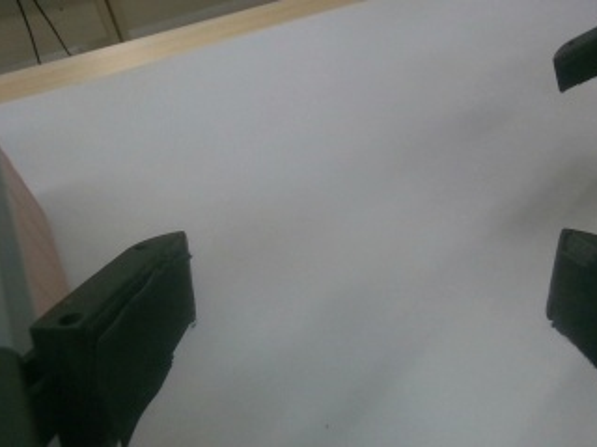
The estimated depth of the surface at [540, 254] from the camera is 21.9 cm.
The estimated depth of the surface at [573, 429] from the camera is 16.0 cm.
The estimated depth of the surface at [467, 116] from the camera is 30.8 cm.
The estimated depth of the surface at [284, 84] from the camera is 34.7 cm.
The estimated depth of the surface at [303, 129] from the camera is 30.4 cm.
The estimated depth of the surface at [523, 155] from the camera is 27.5 cm.
